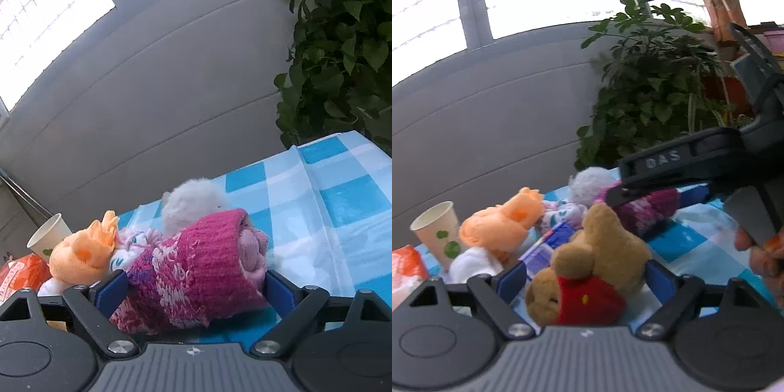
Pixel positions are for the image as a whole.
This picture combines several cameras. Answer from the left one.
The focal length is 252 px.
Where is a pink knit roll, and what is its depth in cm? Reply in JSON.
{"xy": [196, 269], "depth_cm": 11.2}
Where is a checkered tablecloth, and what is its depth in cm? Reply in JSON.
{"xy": [361, 209], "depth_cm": 16.4}
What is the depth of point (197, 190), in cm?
21.5
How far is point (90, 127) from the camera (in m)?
0.773
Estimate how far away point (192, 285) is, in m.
0.112
